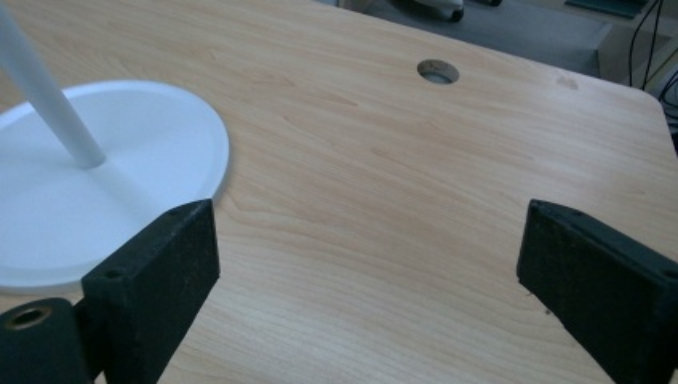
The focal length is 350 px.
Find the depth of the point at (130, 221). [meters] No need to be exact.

Looks like 0.24 meters.

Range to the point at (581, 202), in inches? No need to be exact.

It's roughly 12 inches from the lens.

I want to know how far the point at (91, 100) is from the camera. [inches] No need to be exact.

12 inches from the camera.

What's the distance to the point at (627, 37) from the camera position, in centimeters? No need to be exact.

Close to 139 centimeters.

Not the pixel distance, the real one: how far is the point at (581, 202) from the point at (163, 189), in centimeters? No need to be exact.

About 34 centimeters, straight-line.

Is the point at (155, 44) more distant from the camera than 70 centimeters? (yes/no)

no

